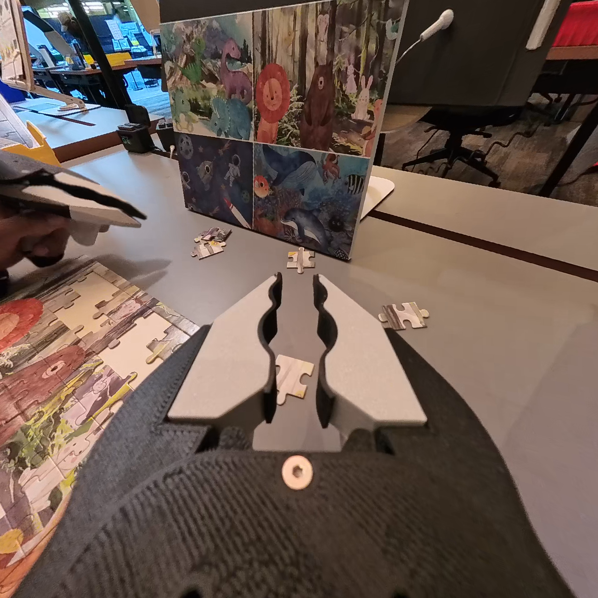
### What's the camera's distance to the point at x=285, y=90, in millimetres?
262 mm

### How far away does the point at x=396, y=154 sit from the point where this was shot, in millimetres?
2297 mm

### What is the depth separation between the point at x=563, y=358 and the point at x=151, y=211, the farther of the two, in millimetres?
229 mm

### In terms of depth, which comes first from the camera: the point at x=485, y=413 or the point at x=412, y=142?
the point at x=485, y=413

